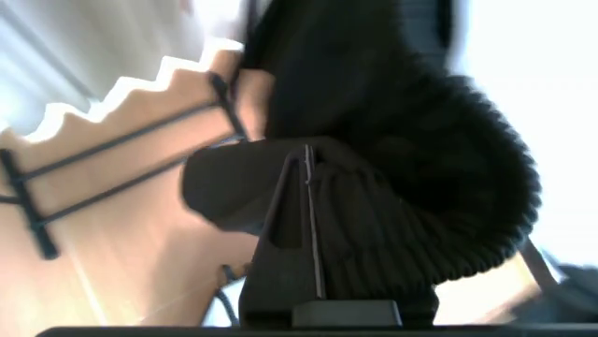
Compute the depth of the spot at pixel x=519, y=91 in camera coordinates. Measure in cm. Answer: Its depth is about 113.8 centimeters.
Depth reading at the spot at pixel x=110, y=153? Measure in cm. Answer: It's roughly 111.9 centimeters from the lens.
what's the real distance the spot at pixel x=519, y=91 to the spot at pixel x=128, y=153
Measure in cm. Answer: I get 148.3 centimeters.
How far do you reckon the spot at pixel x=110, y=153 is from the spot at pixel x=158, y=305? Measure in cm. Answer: That's roughly 57.5 centimeters.
